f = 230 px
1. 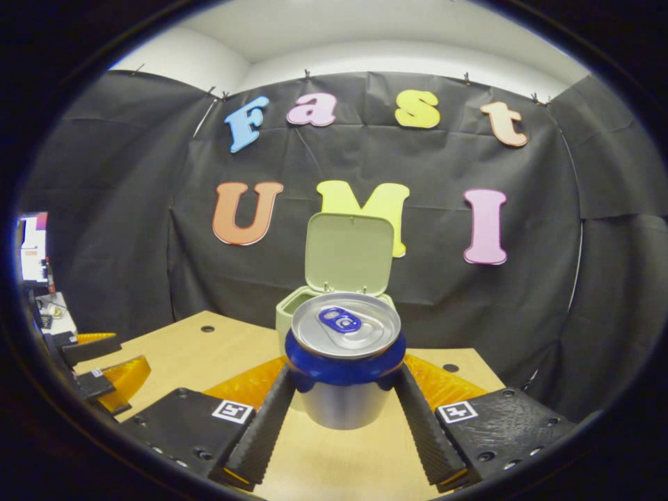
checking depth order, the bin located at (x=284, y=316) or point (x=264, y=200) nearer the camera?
The bin located at (x=284, y=316)
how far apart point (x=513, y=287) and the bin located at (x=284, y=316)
77.5 cm
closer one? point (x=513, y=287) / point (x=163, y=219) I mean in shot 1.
Point (x=513, y=287)
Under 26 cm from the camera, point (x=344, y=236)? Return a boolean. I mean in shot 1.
False
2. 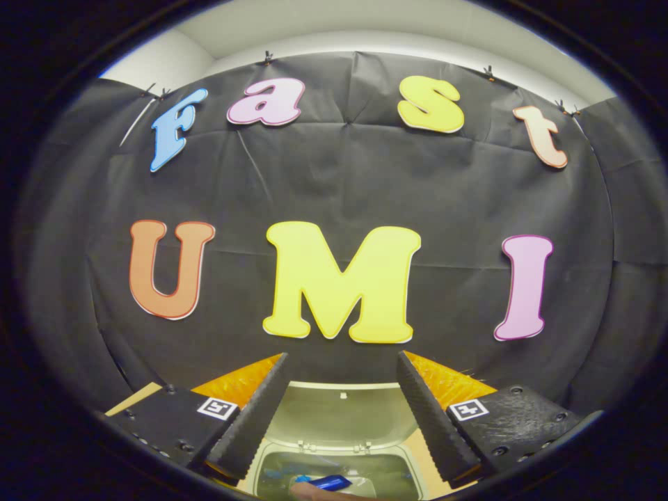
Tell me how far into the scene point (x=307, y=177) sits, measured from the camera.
49.2 cm
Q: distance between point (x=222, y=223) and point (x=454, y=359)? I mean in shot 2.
68.0 cm
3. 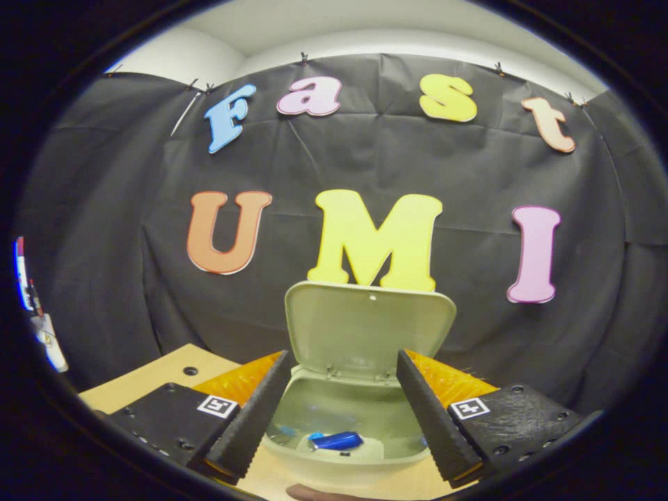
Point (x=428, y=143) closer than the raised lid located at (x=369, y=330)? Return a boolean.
False
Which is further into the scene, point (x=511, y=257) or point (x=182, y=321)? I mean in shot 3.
Point (x=182, y=321)
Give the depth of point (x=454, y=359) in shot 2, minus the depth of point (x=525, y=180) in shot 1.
-14.0 cm
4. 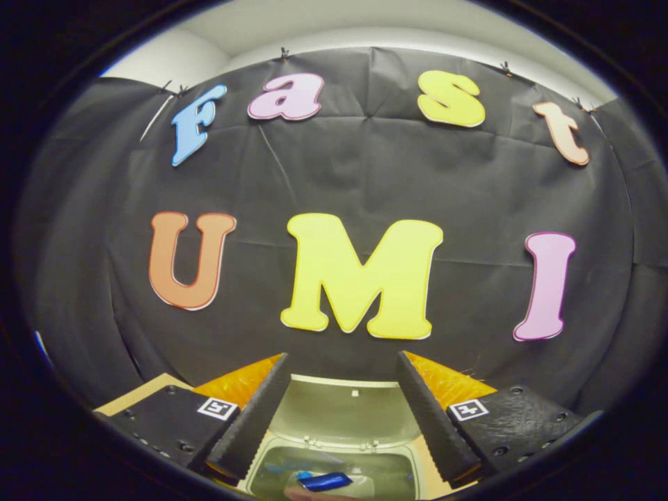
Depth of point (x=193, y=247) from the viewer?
51.7 cm
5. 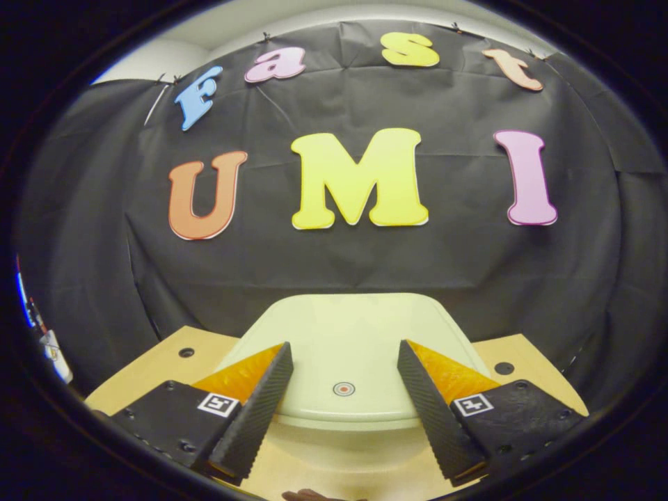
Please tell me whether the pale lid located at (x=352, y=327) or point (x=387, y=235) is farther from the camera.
Point (x=387, y=235)
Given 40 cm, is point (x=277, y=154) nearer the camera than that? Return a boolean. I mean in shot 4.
False
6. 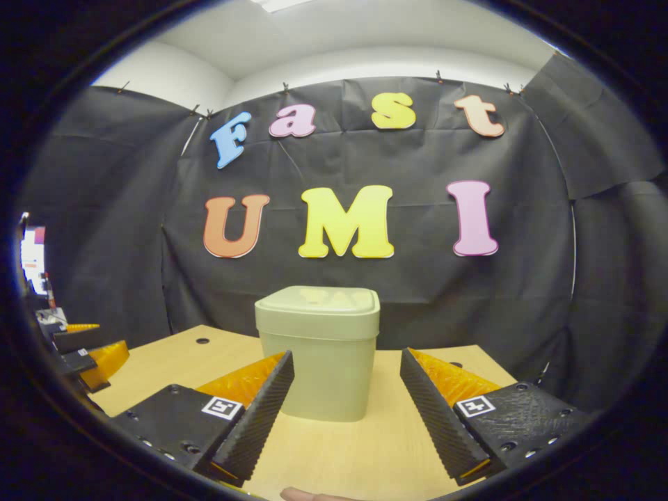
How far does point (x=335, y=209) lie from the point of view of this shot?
81.8 cm
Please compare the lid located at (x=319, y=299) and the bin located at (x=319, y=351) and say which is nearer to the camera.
The bin
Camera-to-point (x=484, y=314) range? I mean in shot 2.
41.0 cm
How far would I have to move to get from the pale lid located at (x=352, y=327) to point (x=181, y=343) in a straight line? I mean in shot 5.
68.9 cm
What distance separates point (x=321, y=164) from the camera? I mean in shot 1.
83.3 cm
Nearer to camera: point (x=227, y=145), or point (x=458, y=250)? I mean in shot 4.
Point (x=458, y=250)
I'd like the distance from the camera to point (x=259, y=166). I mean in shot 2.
49.8 cm
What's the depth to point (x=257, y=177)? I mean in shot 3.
65.3 cm
